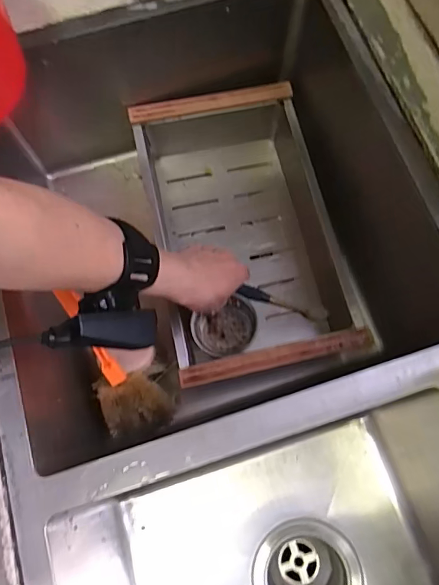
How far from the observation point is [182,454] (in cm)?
32.9

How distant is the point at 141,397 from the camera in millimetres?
465

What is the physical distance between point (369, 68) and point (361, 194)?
381 mm

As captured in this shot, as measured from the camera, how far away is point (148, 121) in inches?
21.60

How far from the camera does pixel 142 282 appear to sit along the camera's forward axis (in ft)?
1.137

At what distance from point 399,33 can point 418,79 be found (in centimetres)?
5.4

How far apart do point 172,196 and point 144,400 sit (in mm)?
273

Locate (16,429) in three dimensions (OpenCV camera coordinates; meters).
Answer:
(-0.151, 0.102, 0.334)

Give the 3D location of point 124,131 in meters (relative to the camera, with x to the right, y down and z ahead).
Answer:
(-0.121, -0.207, 0.576)

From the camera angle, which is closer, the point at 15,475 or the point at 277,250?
the point at 15,475

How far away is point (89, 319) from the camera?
323 mm

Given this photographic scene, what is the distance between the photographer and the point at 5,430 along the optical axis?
0.333 meters

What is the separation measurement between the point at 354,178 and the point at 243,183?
263 mm

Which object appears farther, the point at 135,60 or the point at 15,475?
the point at 135,60

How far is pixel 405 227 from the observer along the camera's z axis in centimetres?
80.8

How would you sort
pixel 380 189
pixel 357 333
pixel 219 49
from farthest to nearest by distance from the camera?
pixel 380 189 → pixel 219 49 → pixel 357 333

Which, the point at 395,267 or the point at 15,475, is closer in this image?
the point at 15,475

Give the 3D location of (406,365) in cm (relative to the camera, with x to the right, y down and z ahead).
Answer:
(14.3, 5.6, 34.3)

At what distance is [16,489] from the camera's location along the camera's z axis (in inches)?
12.54

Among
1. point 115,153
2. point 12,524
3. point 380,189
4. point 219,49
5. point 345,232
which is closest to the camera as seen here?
point 12,524

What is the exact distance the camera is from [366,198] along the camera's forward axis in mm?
793

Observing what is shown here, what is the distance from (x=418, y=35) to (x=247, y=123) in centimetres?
21.6

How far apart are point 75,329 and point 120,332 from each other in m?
0.034
